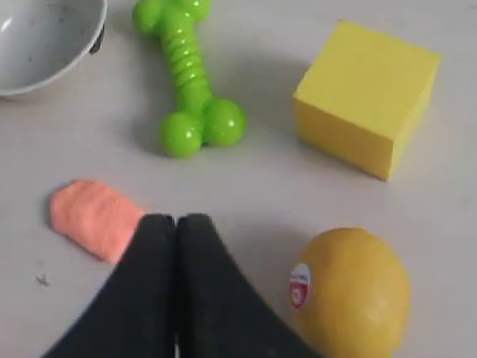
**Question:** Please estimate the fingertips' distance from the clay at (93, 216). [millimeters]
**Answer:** 285 mm

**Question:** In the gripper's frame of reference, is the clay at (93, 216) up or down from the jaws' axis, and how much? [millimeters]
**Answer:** 142 mm down

